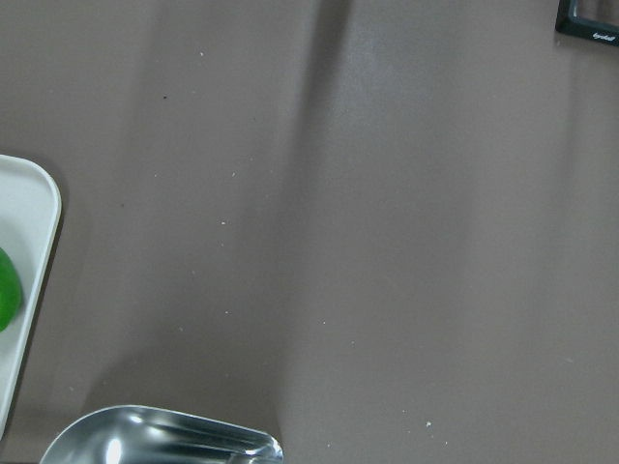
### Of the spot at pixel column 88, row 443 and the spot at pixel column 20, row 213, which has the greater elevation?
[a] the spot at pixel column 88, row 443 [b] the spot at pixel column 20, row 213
a

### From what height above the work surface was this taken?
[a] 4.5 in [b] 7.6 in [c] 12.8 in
c

